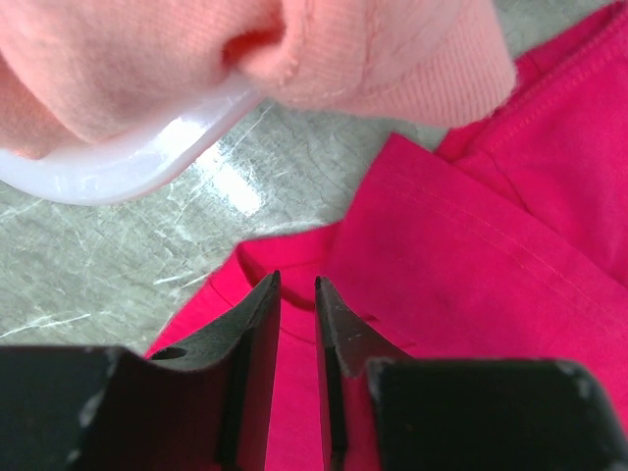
Q: Of pixel (271, 122) and pixel (198, 111), which sits deeper in the scene?
A: Pixel (271, 122)
Q: the depth at pixel (119, 215)?
A: 20.4 cm
Q: How far does pixel (498, 250) lie from the point of view of this shot?
A: 18.4 cm
Q: Give me the range from the camera to pixel (412, 210).
A: 18.4 cm
Q: How much is the distance from pixel (223, 148) to pixel (412, 210)?
A: 9.7 cm
